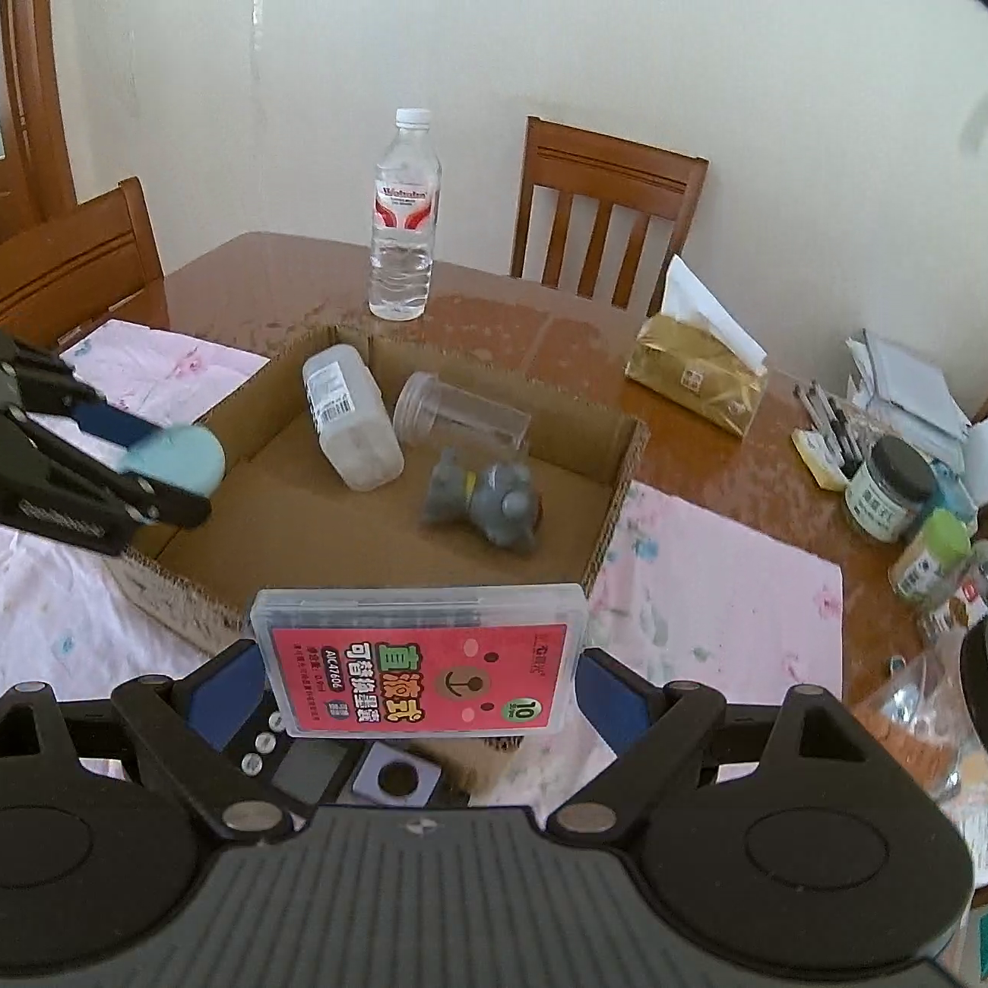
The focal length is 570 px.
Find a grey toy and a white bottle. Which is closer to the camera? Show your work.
Grey toy: pixel (497, 498), depth ≈ 32.6 cm
White bottle: pixel (408, 172), depth ≈ 44.3 cm
Compare the depths: 32.6 < 44.3
Answer: grey toy
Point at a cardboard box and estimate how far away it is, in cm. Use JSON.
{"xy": [286, 523], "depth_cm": 35.4}
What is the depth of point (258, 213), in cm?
140.2
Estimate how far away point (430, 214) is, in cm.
47.6
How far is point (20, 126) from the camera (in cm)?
123.1
